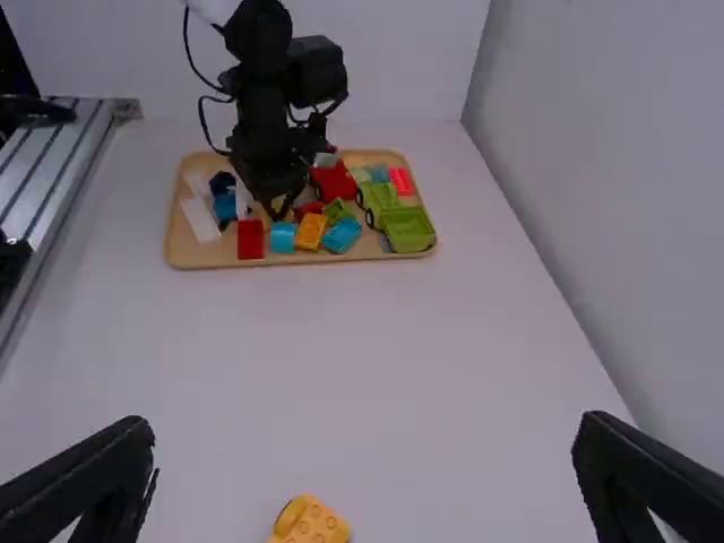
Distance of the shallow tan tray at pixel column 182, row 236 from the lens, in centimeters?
60.8cm
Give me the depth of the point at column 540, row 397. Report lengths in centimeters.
49.8cm
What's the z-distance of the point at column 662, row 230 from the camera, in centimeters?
47.6cm
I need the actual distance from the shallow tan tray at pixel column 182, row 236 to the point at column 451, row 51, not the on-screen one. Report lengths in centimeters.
59.0cm
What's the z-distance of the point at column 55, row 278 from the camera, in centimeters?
54.4cm
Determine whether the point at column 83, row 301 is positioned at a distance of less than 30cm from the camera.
No
